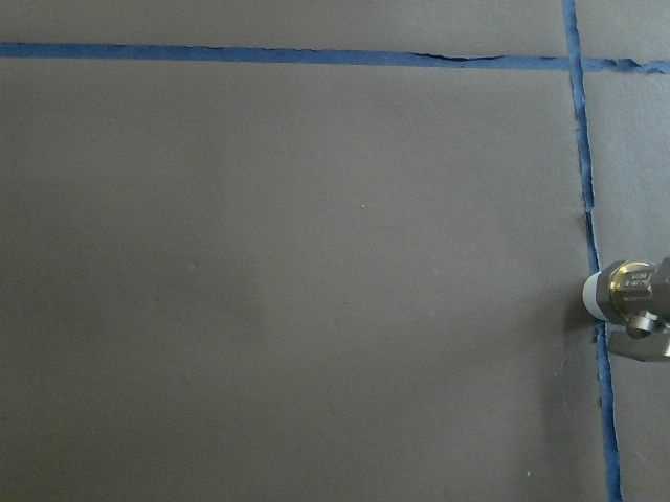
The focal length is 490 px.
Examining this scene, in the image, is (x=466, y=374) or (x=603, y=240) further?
(x=603, y=240)

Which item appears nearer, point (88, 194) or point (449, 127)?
point (88, 194)

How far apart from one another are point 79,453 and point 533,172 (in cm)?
32.9

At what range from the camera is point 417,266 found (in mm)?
310

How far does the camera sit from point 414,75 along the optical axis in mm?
326

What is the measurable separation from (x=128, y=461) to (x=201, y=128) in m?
0.202

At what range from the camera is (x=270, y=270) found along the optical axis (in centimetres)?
29.9

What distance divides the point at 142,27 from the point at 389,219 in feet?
0.651

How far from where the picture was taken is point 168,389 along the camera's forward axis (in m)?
0.283

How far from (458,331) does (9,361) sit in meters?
0.265

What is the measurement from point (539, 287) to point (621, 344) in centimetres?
5.9

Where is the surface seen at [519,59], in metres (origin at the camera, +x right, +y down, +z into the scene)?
(0.127, -0.135, 0.336)

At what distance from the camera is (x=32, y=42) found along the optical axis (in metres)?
0.299

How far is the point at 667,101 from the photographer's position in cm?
34.6

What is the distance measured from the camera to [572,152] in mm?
332

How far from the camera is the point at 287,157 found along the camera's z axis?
0.309 m

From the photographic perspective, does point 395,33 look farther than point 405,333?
Yes

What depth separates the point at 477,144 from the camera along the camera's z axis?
0.325 m

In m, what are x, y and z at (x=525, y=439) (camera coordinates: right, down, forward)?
(0.118, 0.116, 0.304)

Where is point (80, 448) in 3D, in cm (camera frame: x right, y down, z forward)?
(-14.4, 11.0, 27.4)

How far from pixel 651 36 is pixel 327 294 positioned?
0.302m
